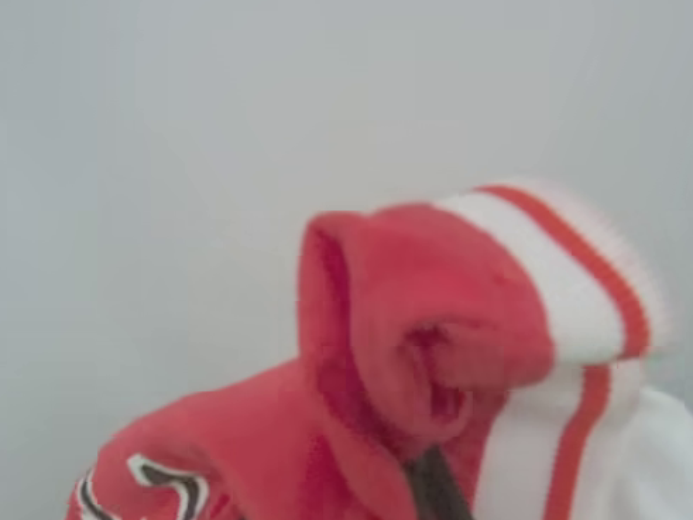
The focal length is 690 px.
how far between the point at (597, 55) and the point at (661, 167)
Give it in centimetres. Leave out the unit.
7.3

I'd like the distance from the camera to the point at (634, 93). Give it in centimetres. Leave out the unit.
36.7

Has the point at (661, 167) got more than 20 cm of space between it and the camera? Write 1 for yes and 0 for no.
1

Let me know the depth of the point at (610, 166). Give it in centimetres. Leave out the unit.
39.4

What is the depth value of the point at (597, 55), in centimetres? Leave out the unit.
36.4

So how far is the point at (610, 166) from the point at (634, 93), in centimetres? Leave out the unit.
4.3

